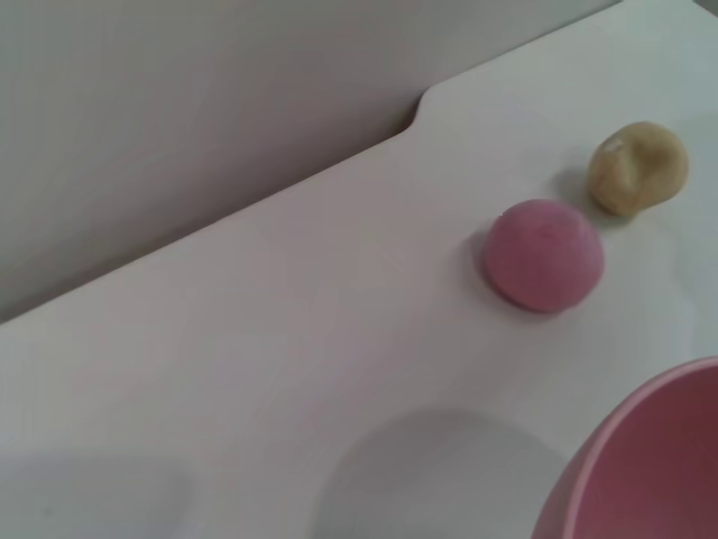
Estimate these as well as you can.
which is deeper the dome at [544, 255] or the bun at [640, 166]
The bun.
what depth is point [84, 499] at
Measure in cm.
27 centimeters.
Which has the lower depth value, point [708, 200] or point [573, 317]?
Point [573, 317].
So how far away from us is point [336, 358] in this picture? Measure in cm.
34 centimeters.
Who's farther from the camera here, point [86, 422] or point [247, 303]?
Point [247, 303].
